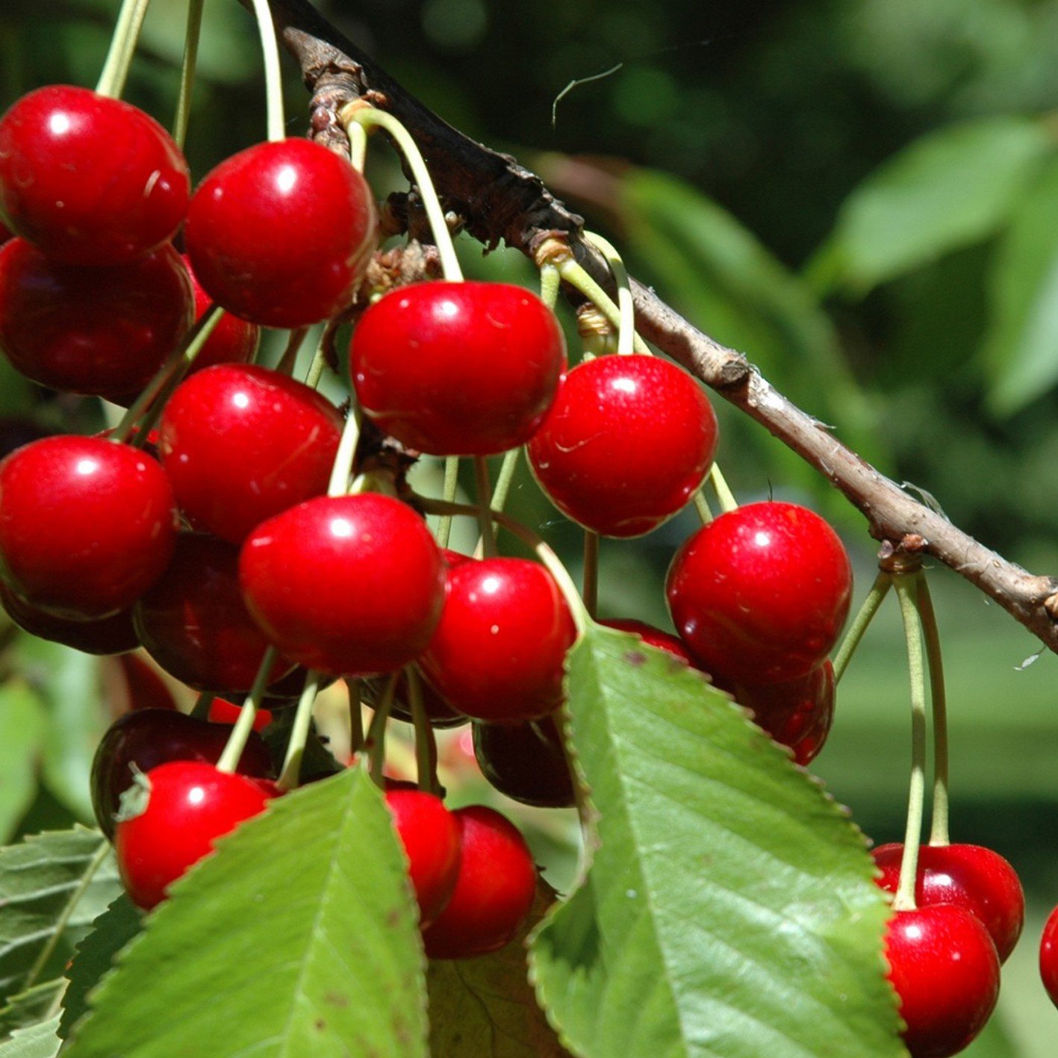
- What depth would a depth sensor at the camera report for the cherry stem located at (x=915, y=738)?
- 23.8 cm
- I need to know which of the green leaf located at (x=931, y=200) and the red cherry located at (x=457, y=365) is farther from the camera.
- the green leaf
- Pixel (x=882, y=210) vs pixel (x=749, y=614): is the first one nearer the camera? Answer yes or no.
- no
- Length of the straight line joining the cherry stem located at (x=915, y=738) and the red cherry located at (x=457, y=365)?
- 7.2 cm
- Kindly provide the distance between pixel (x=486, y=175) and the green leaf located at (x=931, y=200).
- 24.5 cm
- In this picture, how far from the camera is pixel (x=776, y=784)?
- 20.3 cm
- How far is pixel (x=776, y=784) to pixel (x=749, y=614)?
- 2.3 cm
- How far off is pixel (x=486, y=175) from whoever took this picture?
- 24.6 cm
